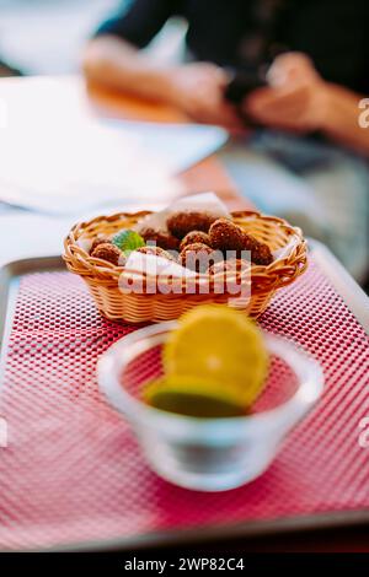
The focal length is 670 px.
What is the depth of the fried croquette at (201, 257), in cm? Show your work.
Opposite edges: (182, 249), (223, 260)
Real span ≈ 4.5 cm
Span in the image = √((223 − 182)² + (260 − 249)²) = 42 px
Depth = focal length × real span ÷ span in the image = 670 × 4.5 ÷ 42 = 71.8 cm
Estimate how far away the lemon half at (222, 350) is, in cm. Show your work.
Opposite edges: (162, 356), (268, 356)
Real span ≈ 8.0 cm
Span in the image = 268 − 162 = 106 px
Depth = focal length × real span ÷ span in the image = 670 × 8.0 ÷ 106 = 50.6 cm
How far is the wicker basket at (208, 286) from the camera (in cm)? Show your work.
Opposite edges: (65, 263), (307, 263)
Real span ≈ 25.0 cm
Span in the image = 307 − 65 = 242 px
Depth = focal length × real span ÷ span in the image = 670 × 25.0 ÷ 242 = 69.2 cm
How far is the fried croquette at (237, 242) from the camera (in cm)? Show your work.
Opposite edges: (209, 228), (272, 259)
Real span ≈ 7.6 cm
Span in the image = √((272 − 209)² + (259 − 228)²) = 70 px
Depth = focal length × real span ÷ span in the image = 670 × 7.6 ÷ 70 = 72.7 cm
